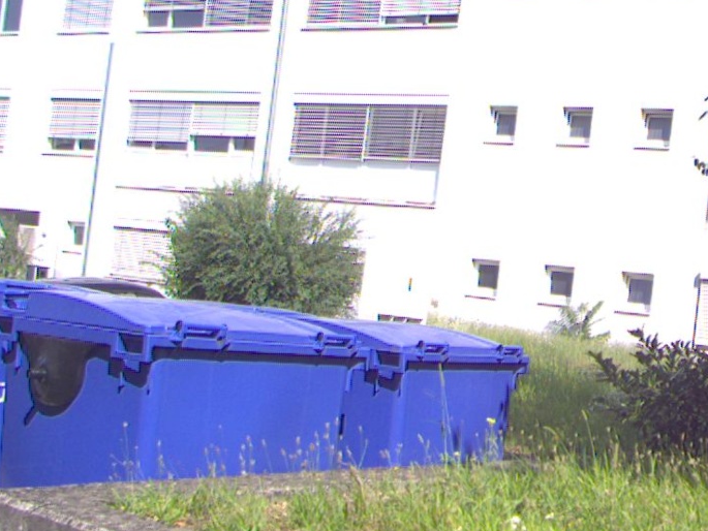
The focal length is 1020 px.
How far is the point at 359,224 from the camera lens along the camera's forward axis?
18.8 meters

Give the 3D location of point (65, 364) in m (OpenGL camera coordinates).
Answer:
(-1.04, -0.36, -4.13)

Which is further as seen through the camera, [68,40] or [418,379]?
[68,40]

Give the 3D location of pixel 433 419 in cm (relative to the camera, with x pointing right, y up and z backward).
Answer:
(40, -74, -514)

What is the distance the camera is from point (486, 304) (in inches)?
815

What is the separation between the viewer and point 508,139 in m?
21.0

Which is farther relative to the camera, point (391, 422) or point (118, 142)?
point (118, 142)

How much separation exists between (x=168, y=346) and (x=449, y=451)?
181cm

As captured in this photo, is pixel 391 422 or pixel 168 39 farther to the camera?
pixel 168 39

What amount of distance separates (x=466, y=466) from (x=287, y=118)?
783 inches

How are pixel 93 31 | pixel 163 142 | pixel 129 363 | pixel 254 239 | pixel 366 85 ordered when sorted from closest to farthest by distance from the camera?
1. pixel 129 363
2. pixel 254 239
3. pixel 366 85
4. pixel 163 142
5. pixel 93 31

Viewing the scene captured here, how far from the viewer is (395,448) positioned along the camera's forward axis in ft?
16.3

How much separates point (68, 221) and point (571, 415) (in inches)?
847

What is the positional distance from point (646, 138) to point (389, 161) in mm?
5917

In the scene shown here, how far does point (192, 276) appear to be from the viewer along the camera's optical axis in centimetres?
1842

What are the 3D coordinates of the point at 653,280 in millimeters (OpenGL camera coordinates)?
(5630, -241, -18683)

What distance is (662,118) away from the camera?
19.1 m

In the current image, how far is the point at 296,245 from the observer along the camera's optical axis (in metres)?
18.2

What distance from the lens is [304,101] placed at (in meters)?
24.2

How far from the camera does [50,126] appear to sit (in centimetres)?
2939

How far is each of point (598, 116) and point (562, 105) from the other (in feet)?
2.80

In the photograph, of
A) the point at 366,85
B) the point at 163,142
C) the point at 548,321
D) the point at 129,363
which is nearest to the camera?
the point at 129,363

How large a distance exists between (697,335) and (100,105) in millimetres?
16880
